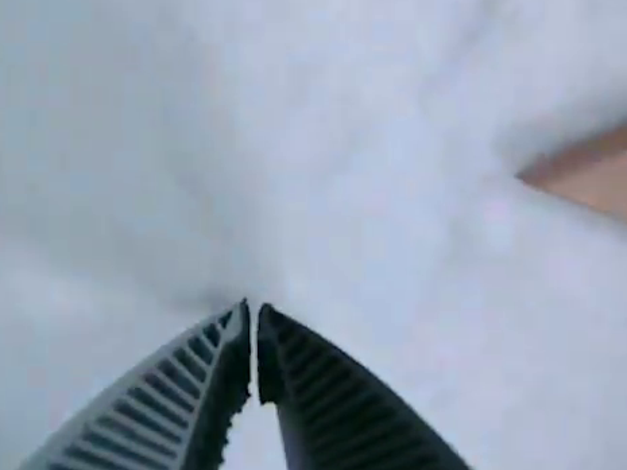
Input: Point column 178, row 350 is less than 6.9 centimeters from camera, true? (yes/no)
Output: No
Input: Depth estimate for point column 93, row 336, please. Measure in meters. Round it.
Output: 0.13 meters
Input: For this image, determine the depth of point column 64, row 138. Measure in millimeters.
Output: 111 millimeters
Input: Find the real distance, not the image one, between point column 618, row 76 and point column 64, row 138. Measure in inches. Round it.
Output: 4 inches
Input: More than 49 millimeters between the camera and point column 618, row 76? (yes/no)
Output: Yes
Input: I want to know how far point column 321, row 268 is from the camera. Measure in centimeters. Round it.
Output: 12 centimeters
